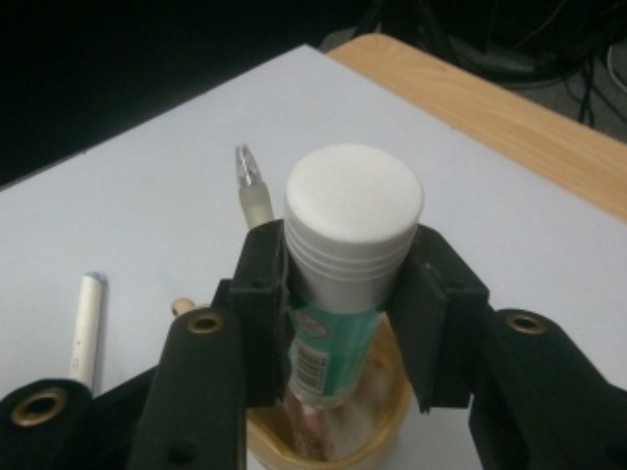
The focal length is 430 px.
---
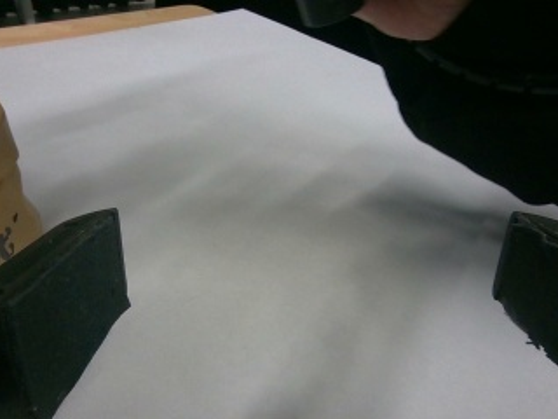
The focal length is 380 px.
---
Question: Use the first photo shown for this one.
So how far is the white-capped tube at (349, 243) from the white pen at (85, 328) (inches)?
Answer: 9.0

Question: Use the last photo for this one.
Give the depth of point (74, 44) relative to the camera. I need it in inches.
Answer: 14.7

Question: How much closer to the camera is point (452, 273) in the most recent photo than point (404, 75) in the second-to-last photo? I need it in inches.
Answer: 7.7

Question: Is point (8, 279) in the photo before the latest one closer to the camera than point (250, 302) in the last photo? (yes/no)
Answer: No.

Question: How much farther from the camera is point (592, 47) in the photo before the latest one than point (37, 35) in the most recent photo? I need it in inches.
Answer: 38.3

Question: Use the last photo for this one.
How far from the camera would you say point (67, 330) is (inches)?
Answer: 2.6

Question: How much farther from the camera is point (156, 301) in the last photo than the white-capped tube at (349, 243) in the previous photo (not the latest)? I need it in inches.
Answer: 4.1

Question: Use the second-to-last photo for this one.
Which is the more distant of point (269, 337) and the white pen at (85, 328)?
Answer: white pen at (85, 328)

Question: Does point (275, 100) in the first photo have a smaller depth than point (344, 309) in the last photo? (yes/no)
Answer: No.

